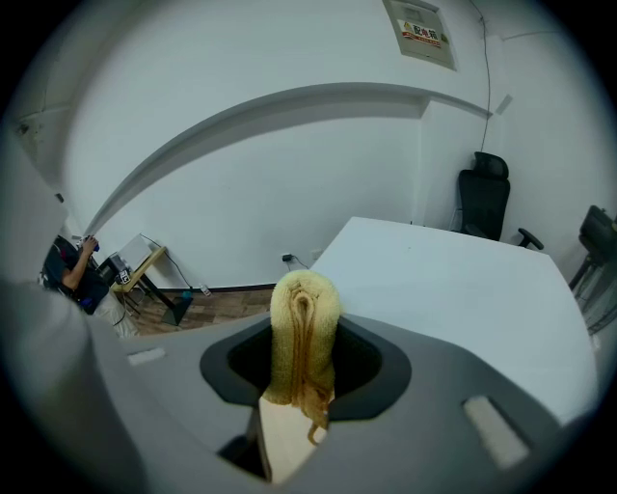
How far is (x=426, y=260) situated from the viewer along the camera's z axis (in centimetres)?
16.7

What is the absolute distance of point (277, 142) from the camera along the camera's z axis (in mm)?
783

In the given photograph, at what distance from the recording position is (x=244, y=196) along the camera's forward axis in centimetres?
97.4

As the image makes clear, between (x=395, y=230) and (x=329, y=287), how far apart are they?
21.6 centimetres

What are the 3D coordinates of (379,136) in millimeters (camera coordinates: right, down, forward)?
(446, -669, 739)

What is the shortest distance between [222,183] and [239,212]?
0.814 feet

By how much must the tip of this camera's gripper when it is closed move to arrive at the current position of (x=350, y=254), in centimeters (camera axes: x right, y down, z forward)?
(7.0, -3.7, 10.3)

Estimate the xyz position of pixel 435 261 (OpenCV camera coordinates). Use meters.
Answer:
(0.172, 0.025, 0.160)

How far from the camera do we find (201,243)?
3.964 ft

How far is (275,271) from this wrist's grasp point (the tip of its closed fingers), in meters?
1.304

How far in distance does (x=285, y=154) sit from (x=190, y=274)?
5.508ft

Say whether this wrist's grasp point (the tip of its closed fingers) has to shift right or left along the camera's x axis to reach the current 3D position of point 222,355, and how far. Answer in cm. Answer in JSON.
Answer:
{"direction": "left", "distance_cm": 3.1}

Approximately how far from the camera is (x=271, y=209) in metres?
1.030

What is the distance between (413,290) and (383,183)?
0.985 metres

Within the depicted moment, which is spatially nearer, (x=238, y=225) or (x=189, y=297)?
(x=238, y=225)

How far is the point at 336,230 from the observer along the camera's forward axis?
1.104 metres

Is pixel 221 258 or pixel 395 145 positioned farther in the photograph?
pixel 221 258

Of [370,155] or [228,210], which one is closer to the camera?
[370,155]

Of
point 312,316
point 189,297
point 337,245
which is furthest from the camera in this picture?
point 189,297

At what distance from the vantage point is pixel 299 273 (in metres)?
0.088

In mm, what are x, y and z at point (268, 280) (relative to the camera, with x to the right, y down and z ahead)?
(-397, 371, 1426)

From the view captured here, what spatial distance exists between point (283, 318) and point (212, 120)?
1.065 metres

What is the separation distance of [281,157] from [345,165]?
413 millimetres

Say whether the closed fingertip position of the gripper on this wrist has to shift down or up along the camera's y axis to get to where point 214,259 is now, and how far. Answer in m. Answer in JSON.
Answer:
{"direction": "down", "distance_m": 0.100}

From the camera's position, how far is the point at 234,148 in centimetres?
79.1

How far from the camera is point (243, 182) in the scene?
3.018 feet

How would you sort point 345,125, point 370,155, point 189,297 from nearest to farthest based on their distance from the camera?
point 345,125 → point 370,155 → point 189,297
